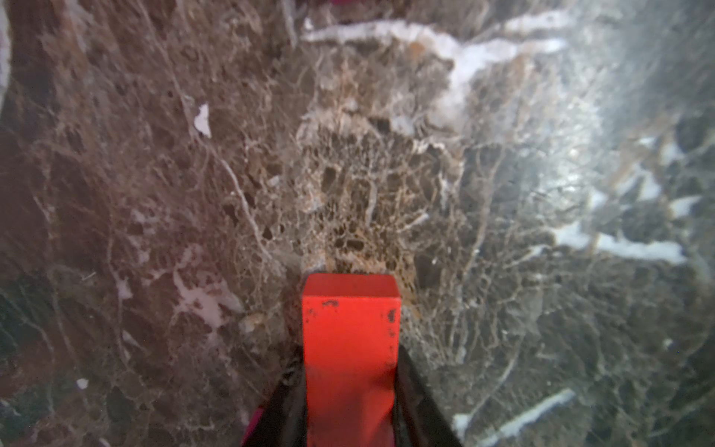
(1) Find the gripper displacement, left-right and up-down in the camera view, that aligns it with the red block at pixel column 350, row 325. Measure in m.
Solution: left: 0.000 meters, then up: 0.025 meters
